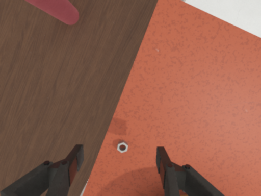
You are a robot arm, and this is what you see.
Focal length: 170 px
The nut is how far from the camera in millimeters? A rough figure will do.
The camera is 218 mm from the nut.
